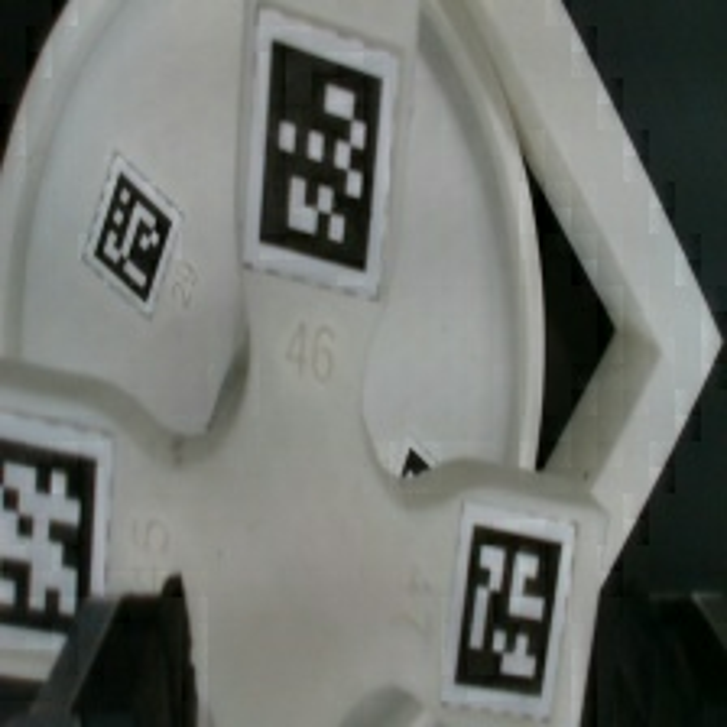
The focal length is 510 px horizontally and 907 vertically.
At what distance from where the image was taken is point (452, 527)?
10.4cm

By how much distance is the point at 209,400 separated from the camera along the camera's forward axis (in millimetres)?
200

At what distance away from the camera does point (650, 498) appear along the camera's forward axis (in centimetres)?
23.7

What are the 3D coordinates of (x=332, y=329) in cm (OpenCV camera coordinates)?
(-0.7, -0.3, 9.6)

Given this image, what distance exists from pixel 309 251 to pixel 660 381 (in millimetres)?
163

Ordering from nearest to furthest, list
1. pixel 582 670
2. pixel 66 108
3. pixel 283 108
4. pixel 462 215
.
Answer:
pixel 283 108
pixel 582 670
pixel 66 108
pixel 462 215

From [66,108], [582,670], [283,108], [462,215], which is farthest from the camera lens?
[462,215]

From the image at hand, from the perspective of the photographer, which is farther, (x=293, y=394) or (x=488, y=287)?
(x=488, y=287)

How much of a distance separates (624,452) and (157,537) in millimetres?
174

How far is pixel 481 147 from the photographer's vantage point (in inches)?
7.79

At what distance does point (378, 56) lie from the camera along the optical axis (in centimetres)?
9.2

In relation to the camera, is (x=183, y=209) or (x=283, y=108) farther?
(x=183, y=209)

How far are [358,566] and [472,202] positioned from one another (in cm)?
12.8

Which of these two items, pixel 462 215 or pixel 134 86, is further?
pixel 462 215

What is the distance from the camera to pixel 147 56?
0.18 meters

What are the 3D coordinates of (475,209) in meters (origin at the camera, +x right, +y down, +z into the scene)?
(0.043, -0.034, 0.207)

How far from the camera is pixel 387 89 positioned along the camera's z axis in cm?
9.3

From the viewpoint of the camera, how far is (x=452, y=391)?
21.4 cm

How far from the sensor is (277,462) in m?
0.10

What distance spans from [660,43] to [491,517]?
17.2 cm

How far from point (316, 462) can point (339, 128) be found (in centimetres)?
3.5

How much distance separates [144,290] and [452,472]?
134mm

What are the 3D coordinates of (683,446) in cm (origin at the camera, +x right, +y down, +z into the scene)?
(14.4, 2.3, 23.6)
